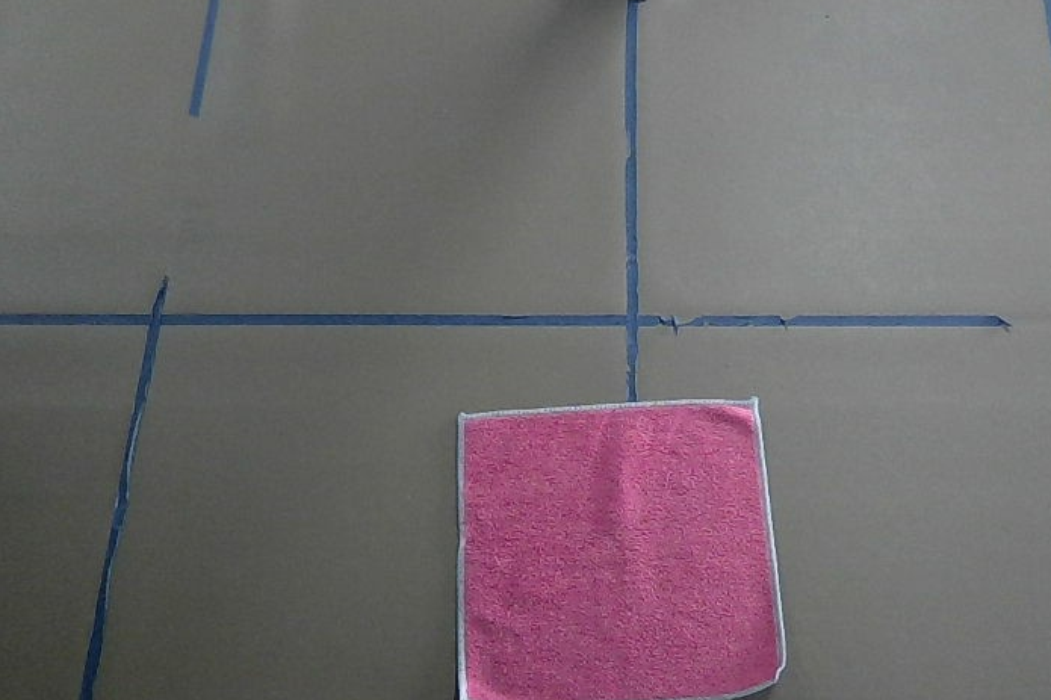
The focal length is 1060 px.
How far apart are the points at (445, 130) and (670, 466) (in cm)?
38.7
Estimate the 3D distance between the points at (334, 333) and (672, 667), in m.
0.398
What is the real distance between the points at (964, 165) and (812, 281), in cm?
18.5
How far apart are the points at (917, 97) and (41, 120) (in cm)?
80.5
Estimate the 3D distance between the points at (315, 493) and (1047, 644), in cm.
58.0
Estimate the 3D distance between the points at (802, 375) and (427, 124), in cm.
41.6
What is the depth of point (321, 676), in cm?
79.0
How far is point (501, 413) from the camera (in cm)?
86.1
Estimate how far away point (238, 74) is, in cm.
97.6
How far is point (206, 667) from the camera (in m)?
0.792
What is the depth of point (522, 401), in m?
0.869
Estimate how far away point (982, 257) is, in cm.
92.5
